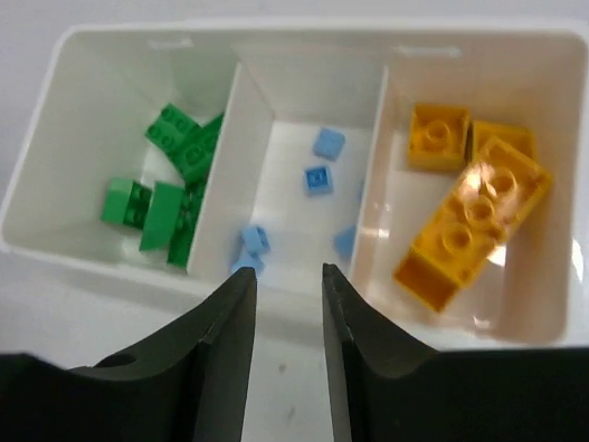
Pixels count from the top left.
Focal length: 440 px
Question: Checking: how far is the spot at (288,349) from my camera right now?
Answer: 277 mm

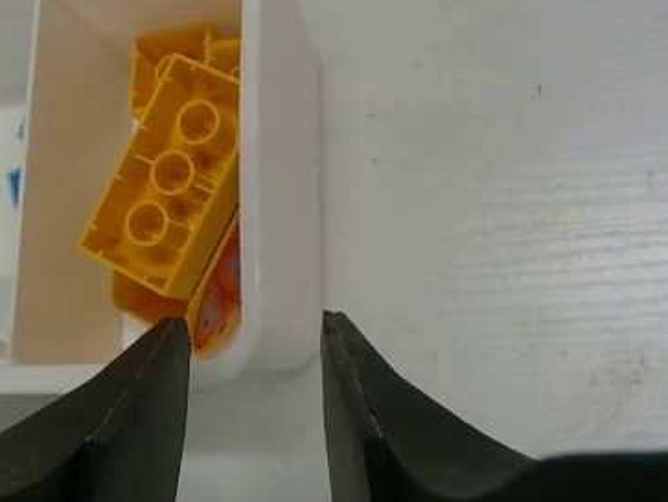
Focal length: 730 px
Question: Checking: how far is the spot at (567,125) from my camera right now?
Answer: 244 mm

